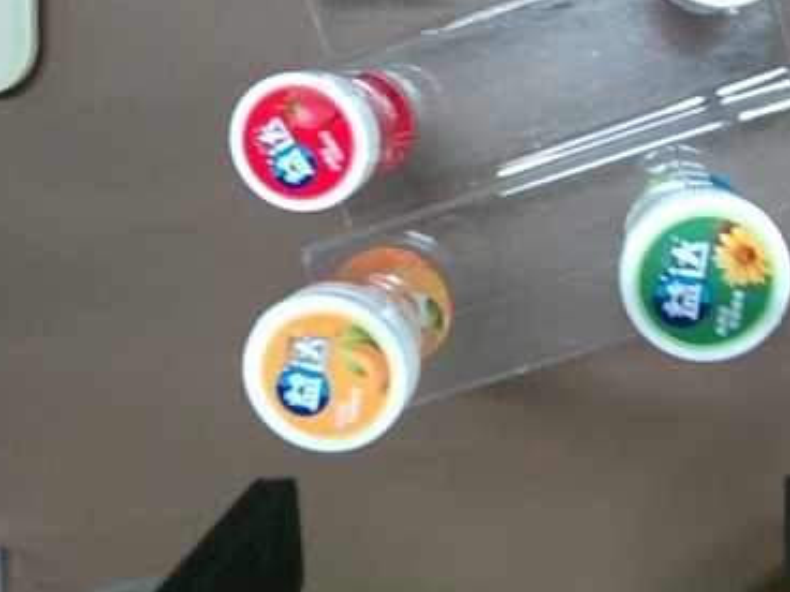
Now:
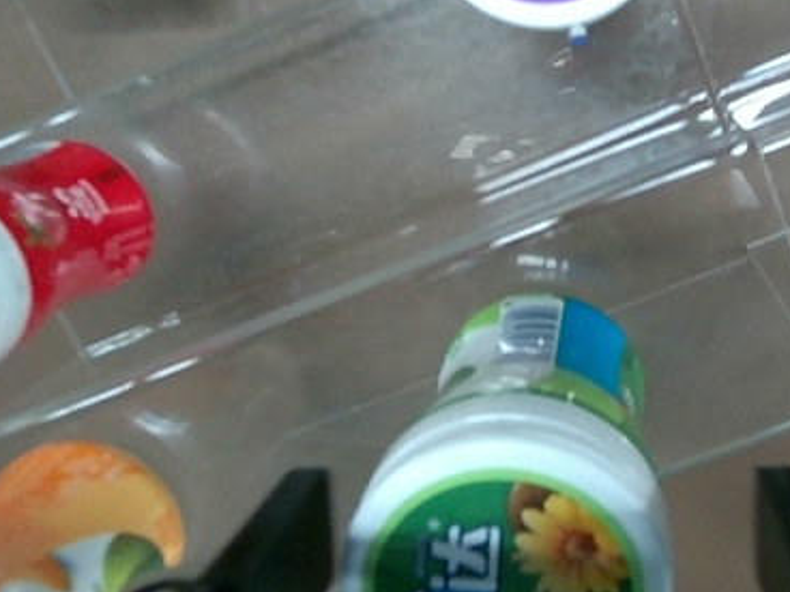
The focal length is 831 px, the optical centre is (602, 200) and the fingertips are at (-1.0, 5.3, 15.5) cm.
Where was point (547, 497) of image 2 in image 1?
[733, 227]
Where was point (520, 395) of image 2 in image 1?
[711, 189]
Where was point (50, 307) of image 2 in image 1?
[380, 165]
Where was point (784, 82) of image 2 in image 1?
out of view
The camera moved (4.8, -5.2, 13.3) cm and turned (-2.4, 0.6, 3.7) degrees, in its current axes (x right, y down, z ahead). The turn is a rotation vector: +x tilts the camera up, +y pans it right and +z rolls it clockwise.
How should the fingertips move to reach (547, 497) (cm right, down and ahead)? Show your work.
Same point in image 1: (733, 227)
Lens distortion: small
Without the rotation = (733, 227) rotated by (2.4, -0.6, -3.7) degrees = (724, 184)
Parallax in y = 184 - 497 = -313 px
Pixels from centre = 184 - 200 = -16 px
Depth = (focal length * move down - pixels from centre * move ahead) / parallax = (831 * (-5.2) - (-16) * 13.3) / (-313) = (-4321.2 - (-212.8)) / (-313) = -4108.4 / (-313) = 13.1 cm
Right of the camera = (x - centre x) * depth / focal length = (547 - 602) * 13.1 / 831 = -0.9 cm
Down from the camera = (y - centre y) * depth / focal length = (497 - 200) * 13.1 / 831 = 4.7 cm
From the fingertips = (right, down, depth) - fingertips = (-0.9, 4.7, 13.1) - (-1.0, 5.3, 15.5) = (0.1, -0.6, -2.4) cm
Between the fingers? yes
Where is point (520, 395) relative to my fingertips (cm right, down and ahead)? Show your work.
Same point in image 1: (711, 189)
Lens distortion: small
Without the rotation = (711, 189) rotated by (2.4, -0.6, -3.7) degrees = (700, 147)
Parallax in y = 147 - 395 = -248 px
Pixels from centre = 147 - 200 = -53 px
Depth = (focal length * move down - pixels from centre * move ahead) / parallax = (831 * (-5.2) - (-53) * 13.3) / (-248) = (-4321.2 - (-704.9)) / (-248) = -3616.3 / (-248) = 14.6 cm
Right of the camera = (x - centre x) * depth / focal length = (520 - 602) * 14.6 / 831 = -1.4 cm
Down from the camera = (y - centre y) * depth / focal length = (395 - 200) * 14.6 / 831 = 3.4 cm
From the fingertips = (right, down, depth) - fingertips = (-1.4, 3.4, 14.6) - (-1.0, 5.3, 15.5) = (-0.4, -1.9, -0.9) cm
Between the fingers? no
